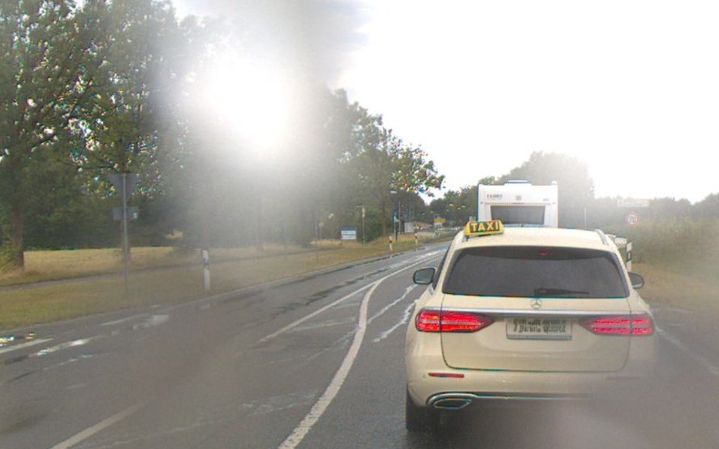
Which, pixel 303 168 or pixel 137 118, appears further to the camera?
pixel 303 168

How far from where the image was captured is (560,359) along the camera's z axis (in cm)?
854

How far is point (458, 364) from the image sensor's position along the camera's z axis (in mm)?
8657

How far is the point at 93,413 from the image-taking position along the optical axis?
11.3 metres

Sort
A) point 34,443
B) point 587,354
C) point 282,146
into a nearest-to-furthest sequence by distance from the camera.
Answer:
point 587,354, point 34,443, point 282,146

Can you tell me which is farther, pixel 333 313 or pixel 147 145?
pixel 147 145

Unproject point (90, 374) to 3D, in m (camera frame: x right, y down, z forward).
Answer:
(-2.85, 1.52, 14.50)

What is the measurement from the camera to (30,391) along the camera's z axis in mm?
13100

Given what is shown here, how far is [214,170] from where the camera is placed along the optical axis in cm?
6885

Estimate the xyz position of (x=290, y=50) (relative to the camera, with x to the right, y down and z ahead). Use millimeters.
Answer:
(-3726, -9177, 73572)

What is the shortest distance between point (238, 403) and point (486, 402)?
357 centimetres

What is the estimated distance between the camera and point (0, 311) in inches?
1145

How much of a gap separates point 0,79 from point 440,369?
91.8 ft

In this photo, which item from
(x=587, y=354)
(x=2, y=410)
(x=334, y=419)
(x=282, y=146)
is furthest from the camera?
(x=282, y=146)

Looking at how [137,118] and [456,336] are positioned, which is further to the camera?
[137,118]

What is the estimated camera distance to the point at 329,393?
39.0 feet

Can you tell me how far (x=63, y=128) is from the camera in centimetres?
4885

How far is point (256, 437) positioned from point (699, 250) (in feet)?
149

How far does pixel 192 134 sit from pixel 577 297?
55.4 meters

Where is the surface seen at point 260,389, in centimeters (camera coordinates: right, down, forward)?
(-91, 147, 1249)

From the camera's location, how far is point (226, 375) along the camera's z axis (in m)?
13.6

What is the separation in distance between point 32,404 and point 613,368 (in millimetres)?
5738

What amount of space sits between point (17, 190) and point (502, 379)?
42.7 metres
